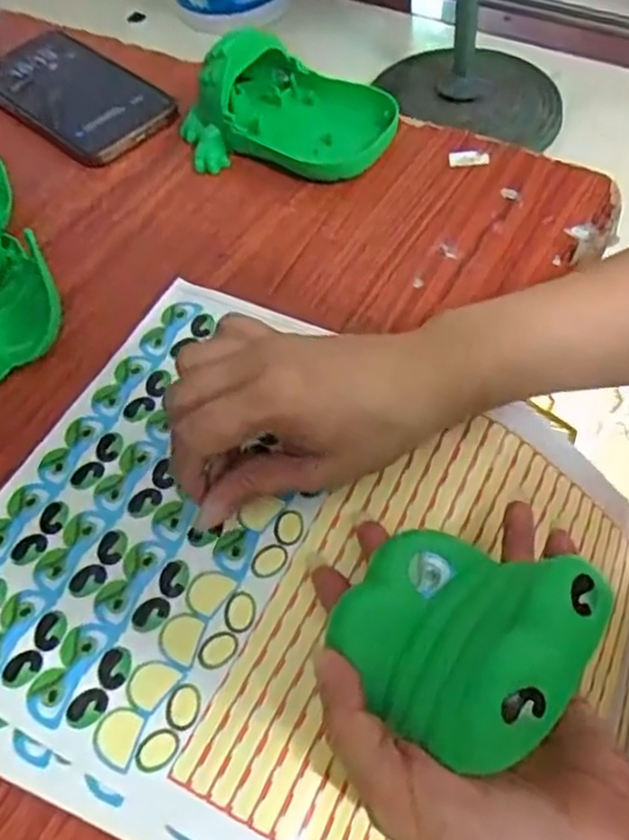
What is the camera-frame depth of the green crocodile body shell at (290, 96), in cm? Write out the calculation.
Opposite edges: (181, 122), (399, 121)
Actual size across the line of sight ≈ 14.0 cm
Size in pixels = √((399 − 181)² + (122 − 121)²) = 218 px
Focal length ≈ 720 px
Distance = focal length × actual size ÷ size in pixels = 720 × 14.0 ÷ 218 = 46.2 cm
